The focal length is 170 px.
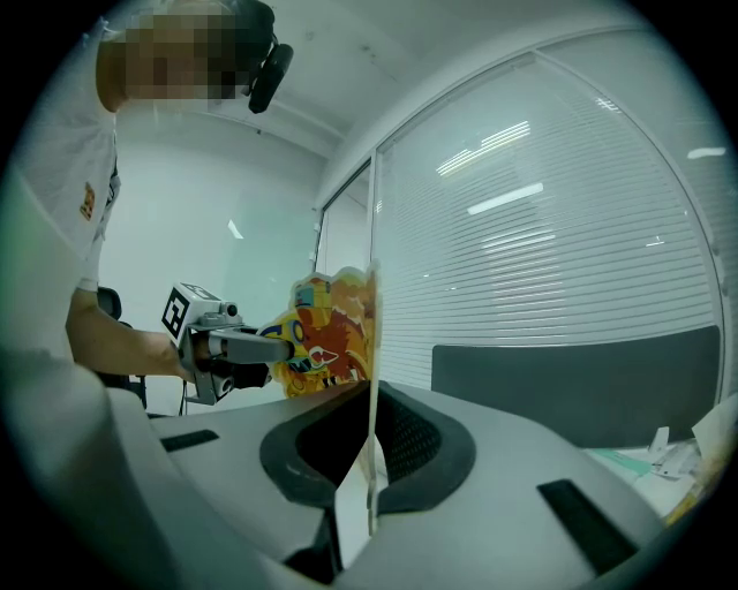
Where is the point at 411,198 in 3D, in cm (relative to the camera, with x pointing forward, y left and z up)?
(77.9, -19.4, 47.3)

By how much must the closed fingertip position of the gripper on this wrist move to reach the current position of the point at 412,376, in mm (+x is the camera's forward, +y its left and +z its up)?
(506, -160, -253)

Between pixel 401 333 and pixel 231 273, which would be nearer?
pixel 401 333

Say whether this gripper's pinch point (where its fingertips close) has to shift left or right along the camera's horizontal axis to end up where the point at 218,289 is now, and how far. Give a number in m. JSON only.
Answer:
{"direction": "left", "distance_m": 1.314}

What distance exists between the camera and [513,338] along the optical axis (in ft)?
1.253

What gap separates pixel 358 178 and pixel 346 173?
134 millimetres

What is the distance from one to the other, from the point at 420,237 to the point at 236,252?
5.185 ft

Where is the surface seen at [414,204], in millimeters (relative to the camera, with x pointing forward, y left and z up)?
(754, -203, 427)

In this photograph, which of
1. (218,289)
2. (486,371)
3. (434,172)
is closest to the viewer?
(486,371)

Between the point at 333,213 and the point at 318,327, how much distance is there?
200.5cm

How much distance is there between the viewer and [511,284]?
1.346ft

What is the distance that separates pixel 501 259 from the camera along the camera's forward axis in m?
0.440

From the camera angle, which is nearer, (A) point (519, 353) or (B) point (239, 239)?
(A) point (519, 353)

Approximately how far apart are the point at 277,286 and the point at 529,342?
1.747 m

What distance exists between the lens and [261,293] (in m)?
1.425

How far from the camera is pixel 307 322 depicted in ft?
0.567

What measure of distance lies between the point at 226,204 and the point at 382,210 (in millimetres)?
1590

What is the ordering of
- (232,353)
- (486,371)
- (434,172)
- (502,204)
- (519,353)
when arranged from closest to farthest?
1. (232,353)
2. (519,353)
3. (486,371)
4. (502,204)
5. (434,172)

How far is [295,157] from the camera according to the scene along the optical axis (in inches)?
70.72

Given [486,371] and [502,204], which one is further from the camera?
[502,204]

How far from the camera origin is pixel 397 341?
70.2 cm

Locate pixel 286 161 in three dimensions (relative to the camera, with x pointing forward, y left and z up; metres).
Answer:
(1.717, 1.049, 1.650)

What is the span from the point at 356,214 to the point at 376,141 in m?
0.847

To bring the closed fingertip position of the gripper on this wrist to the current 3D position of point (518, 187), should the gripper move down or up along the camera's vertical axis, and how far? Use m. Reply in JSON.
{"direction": "up", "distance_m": 0.398}

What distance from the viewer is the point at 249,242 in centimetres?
141.3

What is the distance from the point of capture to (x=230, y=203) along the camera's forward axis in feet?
4.364

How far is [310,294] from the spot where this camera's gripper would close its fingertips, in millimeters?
99
